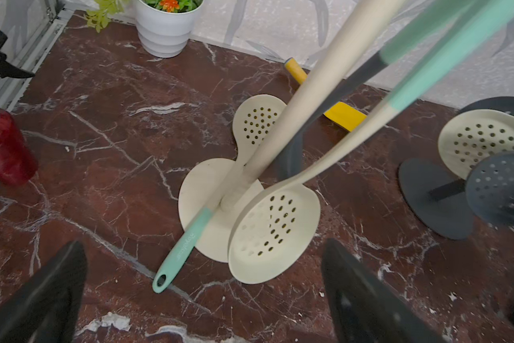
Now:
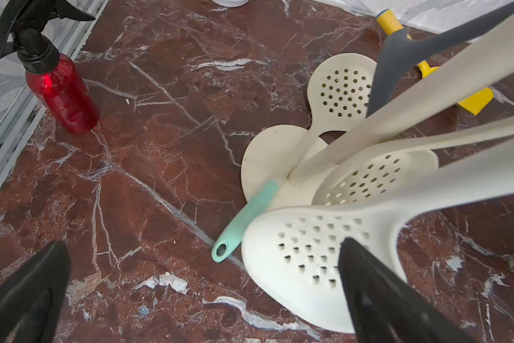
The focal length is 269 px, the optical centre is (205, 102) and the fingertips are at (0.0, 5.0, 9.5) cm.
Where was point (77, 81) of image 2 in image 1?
[15, 134]
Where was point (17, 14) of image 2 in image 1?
out of view
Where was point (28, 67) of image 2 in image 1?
out of view
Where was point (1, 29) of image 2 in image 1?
out of view
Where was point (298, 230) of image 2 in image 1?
[229, 253]
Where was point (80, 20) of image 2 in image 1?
[22, 77]
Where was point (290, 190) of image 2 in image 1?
[221, 216]
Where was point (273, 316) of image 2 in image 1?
[212, 335]
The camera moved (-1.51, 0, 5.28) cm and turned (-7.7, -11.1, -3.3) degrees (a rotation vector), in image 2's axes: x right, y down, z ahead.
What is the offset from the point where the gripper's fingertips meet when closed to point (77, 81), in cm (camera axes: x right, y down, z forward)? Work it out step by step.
Match in image 1: (15, 134)
Lens distortion: small
Corrected for the turn = (15, 134) rotated by (7.7, 11.1, 3.3) degrees = (85, 88)
Parallax in x = 85 - 77 = 8 px, too small to triangulate
Depth by eye ≈ 29.3 cm
Right of the camera ≈ -13.9 cm
Down from the camera ≈ -2.1 cm
Offset = (right, down, depth) - fingertips = (-13.9, -2.1, 29.3) - (0.0, 5.0, 9.5) = (-13.9, -7.1, 19.8) cm
Is that point where the fingertips would close? no
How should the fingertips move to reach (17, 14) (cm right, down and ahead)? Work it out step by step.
Match in image 1: out of view, so can't triangulate
Depth by eye ≈ 20.8 cm
Right of the camera ≈ -14.5 cm
Down from the camera ≈ -6.3 cm
Offset = (right, down, depth) - fingertips = (-14.5, -6.3, 20.8) - (0.0, 5.0, 9.5) = (-14.5, -11.3, 11.3) cm
Is that point where the fingertips would close? no
